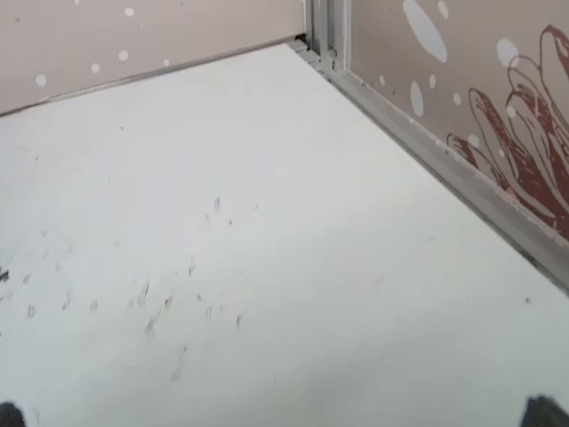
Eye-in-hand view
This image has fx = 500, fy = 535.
**Which sits in front relative to the camera, pixel (102, 41) or pixel (264, 245)? Reply in plain English.**
Between pixel (102, 41) and pixel (264, 245), the one closer to the camera is pixel (264, 245).

**For the log: distance between pixel (102, 41) and pixel (461, 363)? Reply in plain English.**
The real-world distance between pixel (102, 41) and pixel (461, 363) is approximately 405 millimetres.

**Which is at less depth: pixel (461, 363) or pixel (501, 40)? Reply in plain English.**
Between pixel (461, 363) and pixel (501, 40), the one that comes first in depth is pixel (461, 363).

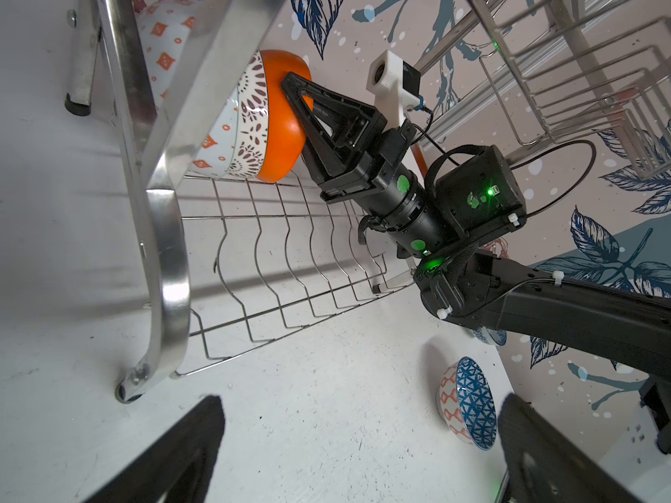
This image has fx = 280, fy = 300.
**Which sits in front relative to the camera, pixel (65, 403) or pixel (598, 106)? Reply in plain English.**
Between pixel (65, 403) and pixel (598, 106), the one closer to the camera is pixel (65, 403).

**For the log: distance between pixel (86, 457) and pixel (257, 454)? Reply in plain English.**
The real-world distance between pixel (86, 457) and pixel (257, 454) is approximately 116 millimetres.

**Which is at less depth: pixel (86, 457) or pixel (413, 226)? Reply in plain English.**
Between pixel (86, 457) and pixel (413, 226), the one that comes first in depth is pixel (86, 457).

